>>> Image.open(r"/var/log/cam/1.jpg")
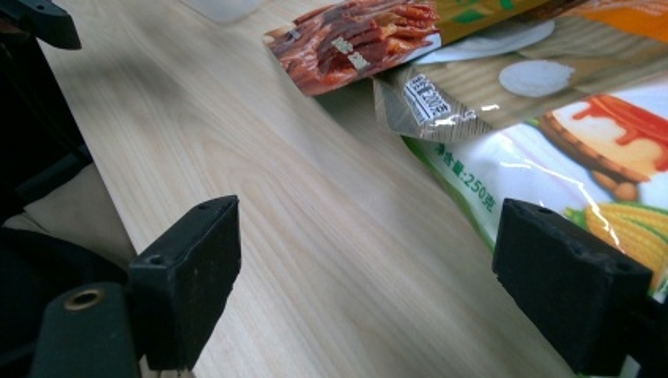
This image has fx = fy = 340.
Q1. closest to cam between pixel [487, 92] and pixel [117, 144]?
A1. Pixel [487, 92] is in front.

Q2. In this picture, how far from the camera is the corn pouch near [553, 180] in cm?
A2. Close to 10.9 cm.

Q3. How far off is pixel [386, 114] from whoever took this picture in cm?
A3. 15.1 cm from the camera.

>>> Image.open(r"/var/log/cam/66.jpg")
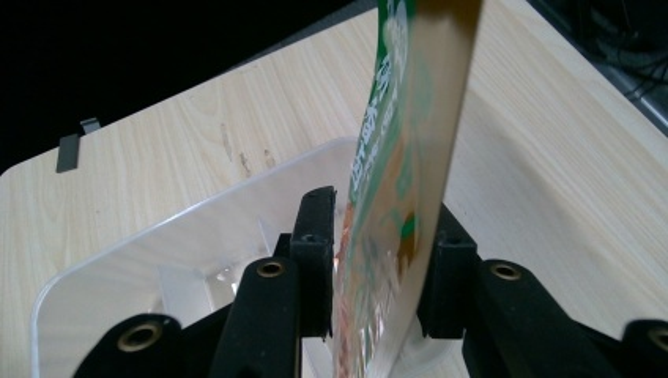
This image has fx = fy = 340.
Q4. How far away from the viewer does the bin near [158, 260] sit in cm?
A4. Somewhere near 24.7 cm.

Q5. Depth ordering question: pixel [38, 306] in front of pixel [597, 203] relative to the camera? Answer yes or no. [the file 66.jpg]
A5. Yes

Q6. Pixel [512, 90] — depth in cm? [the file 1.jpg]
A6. Looks like 13.6 cm.

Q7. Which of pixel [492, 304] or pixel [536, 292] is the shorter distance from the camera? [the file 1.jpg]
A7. pixel [536, 292]

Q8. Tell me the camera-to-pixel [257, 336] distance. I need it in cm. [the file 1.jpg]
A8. Its depth is about 15.1 cm.

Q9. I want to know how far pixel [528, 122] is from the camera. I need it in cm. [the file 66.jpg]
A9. It's roughly 31.3 cm from the lens.

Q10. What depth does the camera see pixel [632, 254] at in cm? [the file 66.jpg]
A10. 25.8 cm, roughly.

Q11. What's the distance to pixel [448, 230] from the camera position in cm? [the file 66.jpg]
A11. It's about 8.0 cm away.

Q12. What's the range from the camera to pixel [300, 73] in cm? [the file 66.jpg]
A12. About 36.9 cm from the camera.

